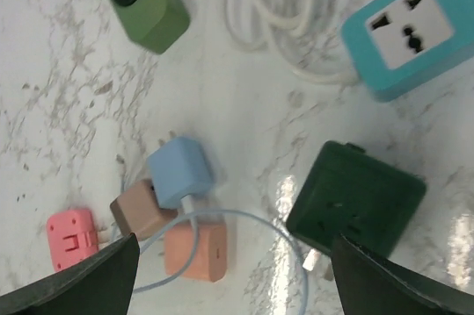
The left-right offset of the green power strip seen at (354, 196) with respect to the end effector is 6.1 cm to the right.
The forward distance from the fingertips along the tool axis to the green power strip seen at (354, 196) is 3.2 cm.
